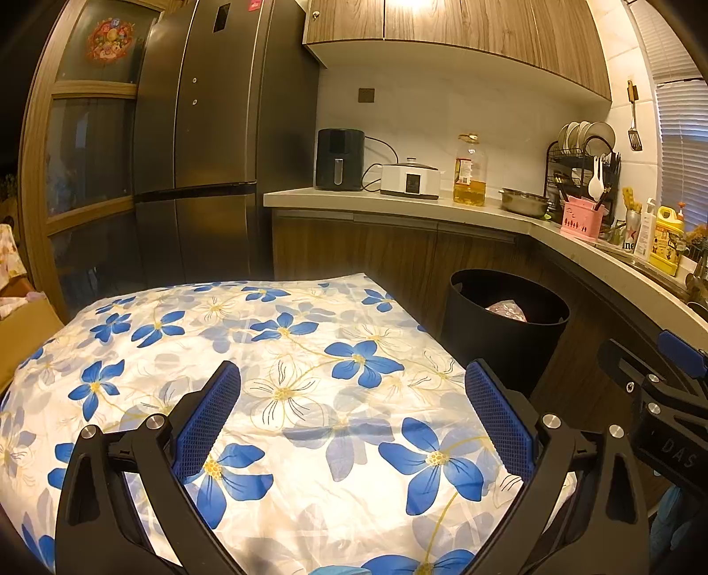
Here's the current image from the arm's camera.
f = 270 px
**what depth is the flowered tablecloth at 283,354 at
Tell me briefly.**
About 33.9 centimeters.

**need distance the air fryer at 339,159 to the dark fridge at 199,146
Tell me briefly.**
Around 60.5 centimeters, point to point.

**which of the bin at 509,327 and the air fryer at 339,159 does the camera see from farther away
Tell me briefly.**
Farther: the air fryer

**Say whether the dark fridge at 199,146 is located less than 120 centimeters from the camera that shot this.**
Yes

**How far apart, point to point, are the flowered tablecloth at 283,354 and the bin at 509,327? Tell me briefly.**
Roughly 29.9 centimeters.

